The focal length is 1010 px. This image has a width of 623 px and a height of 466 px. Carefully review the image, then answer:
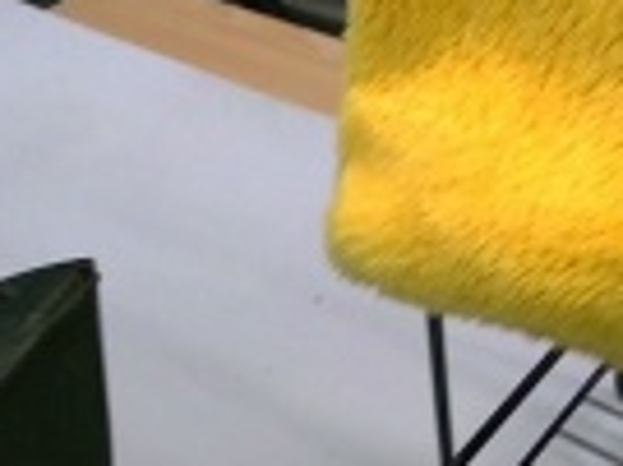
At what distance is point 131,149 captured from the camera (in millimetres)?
556

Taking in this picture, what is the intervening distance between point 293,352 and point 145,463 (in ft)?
0.245

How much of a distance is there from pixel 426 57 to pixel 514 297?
0.038 metres

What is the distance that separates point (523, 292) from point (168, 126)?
45.4 centimetres

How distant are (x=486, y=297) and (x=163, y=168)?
0.413 m

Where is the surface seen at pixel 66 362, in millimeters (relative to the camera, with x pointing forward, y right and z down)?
(90, -21, 11)

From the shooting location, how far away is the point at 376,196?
15.1 centimetres

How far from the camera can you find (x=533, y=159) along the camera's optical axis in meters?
0.137

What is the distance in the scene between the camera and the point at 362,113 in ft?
0.504

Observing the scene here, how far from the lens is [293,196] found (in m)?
0.504

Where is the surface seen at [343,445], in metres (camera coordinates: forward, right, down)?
(0.377, 0.013, 0.080)

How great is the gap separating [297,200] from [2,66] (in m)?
0.257

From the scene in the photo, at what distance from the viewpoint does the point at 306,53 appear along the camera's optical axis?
0.650m

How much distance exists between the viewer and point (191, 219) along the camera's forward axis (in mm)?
500

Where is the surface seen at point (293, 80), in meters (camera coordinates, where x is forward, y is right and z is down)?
(0.623, -0.010, -0.094)

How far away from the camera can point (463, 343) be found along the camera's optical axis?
1.343ft

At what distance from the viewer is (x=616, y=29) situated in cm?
13.1
